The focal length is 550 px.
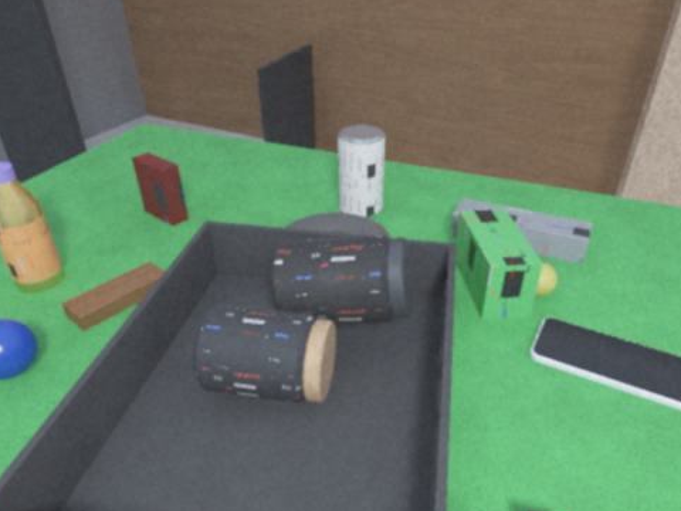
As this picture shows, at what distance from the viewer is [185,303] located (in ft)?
2.008

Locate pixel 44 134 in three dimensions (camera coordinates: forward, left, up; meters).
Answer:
(2.410, 1.276, 0.523)

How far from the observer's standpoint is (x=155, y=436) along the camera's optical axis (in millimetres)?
484

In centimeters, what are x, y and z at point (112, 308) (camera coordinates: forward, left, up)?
(62.7, 26.0, -6.1)

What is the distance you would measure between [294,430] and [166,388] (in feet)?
0.457

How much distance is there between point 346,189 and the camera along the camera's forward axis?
0.802 metres

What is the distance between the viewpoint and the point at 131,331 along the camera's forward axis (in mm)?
505

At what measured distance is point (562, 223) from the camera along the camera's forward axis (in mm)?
727

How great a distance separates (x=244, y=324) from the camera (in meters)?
0.487

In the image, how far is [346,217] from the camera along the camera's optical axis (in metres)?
0.798

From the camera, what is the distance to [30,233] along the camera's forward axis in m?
0.638

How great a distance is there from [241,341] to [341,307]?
9.8 cm

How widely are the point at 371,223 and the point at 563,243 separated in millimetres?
260
